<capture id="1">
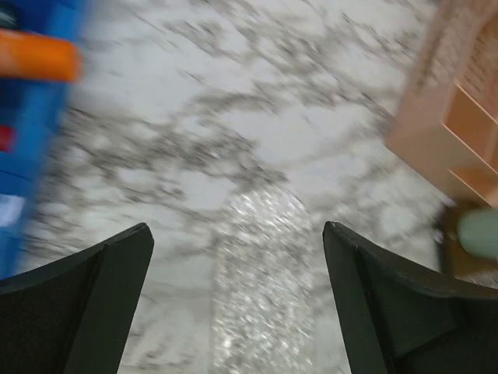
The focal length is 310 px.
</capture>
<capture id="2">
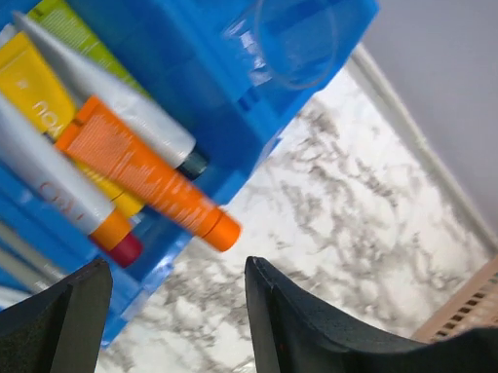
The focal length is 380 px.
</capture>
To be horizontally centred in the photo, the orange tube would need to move right.
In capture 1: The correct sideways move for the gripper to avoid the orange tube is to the right.
